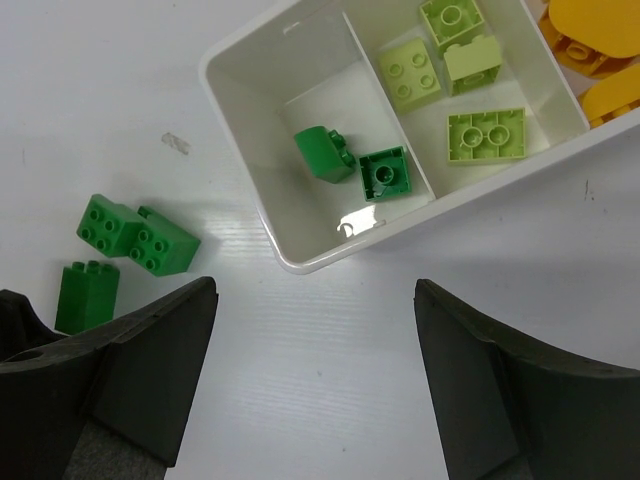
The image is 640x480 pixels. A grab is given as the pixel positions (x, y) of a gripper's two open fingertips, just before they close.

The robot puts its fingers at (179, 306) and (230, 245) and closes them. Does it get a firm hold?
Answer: No

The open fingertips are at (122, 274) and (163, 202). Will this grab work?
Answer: Yes

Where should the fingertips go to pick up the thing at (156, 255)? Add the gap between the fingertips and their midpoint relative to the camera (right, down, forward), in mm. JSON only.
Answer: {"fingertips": [[122, 276], [152, 192]], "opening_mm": 74, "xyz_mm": [-155, -2, 315]}

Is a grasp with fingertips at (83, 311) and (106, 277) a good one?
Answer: No

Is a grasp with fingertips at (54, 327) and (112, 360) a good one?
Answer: No

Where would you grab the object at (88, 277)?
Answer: [[77, 331], [112, 256]]

